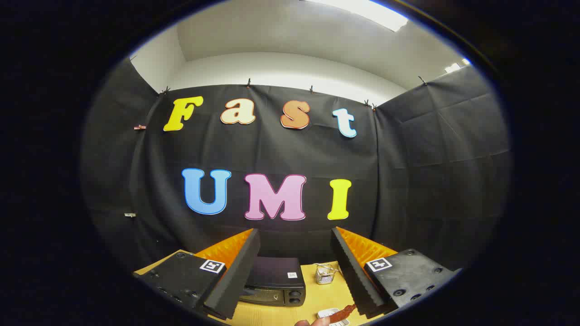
In the real scene, pixel column 315, row 210 and pixel column 206, row 98 are separated by 123.0 centimetres, point to point.
In the real scene, pixel column 207, row 186 and pixel column 228, row 121 are separated by 50.3 centimetres, point to point.
In the real scene, pixel column 369, row 127 and pixel column 368, row 136 are separated by 11.5 centimetres, point to point.
Depth-wise, of pixel column 228, row 121 and pixel column 369, row 127, the nearer is pixel column 228, row 121.
